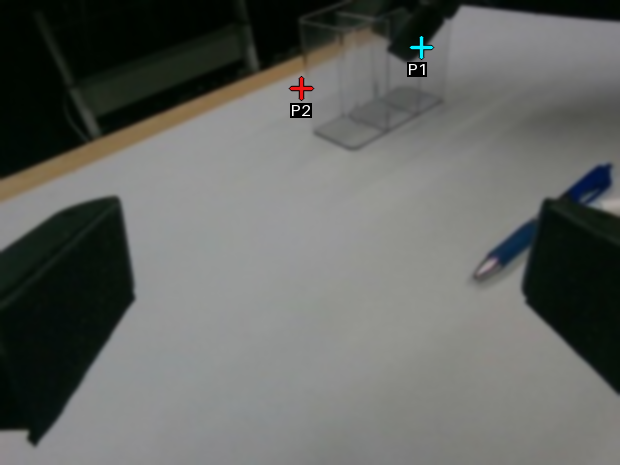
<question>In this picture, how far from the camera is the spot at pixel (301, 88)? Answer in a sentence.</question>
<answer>Its depth is about 19.5 inches.</answer>
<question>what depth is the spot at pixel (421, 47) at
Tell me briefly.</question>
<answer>Maybe 13.0 inches.</answer>
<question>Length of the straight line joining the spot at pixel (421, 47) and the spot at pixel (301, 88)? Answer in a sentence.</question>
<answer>That's roughly 7.6 inches.</answer>
